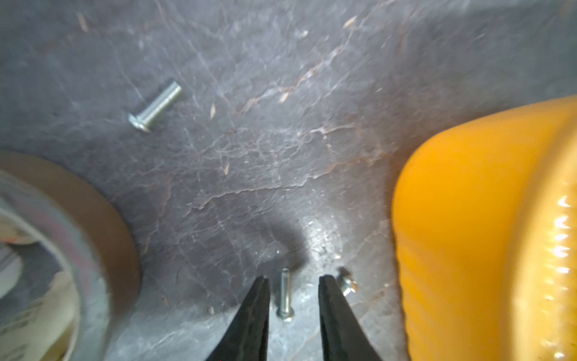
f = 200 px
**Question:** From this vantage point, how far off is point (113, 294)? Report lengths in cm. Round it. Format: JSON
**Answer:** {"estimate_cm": 7}

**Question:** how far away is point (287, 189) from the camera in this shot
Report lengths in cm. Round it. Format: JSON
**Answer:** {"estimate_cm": 10}

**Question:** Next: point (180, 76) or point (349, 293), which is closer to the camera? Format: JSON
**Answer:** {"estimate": "point (180, 76)"}

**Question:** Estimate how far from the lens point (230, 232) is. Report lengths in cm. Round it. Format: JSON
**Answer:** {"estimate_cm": 10}

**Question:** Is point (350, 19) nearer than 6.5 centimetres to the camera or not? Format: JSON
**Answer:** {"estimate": false}

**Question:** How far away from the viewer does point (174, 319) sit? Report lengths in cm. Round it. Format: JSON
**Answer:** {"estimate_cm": 10}

